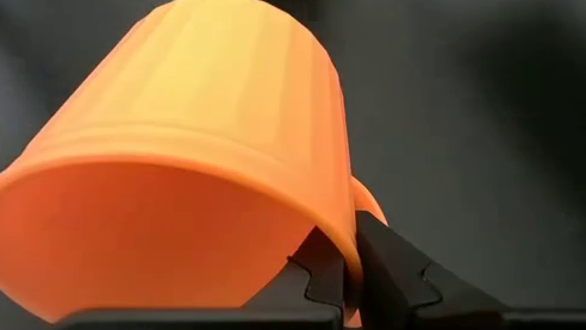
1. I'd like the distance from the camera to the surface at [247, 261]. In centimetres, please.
13 centimetres
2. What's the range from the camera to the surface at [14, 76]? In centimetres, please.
26 centimetres
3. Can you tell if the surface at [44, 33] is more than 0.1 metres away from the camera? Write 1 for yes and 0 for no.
1
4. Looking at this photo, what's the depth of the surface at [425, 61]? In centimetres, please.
23 centimetres
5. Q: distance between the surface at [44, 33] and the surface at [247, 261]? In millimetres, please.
254 millimetres
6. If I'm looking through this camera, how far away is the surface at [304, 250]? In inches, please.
3 inches
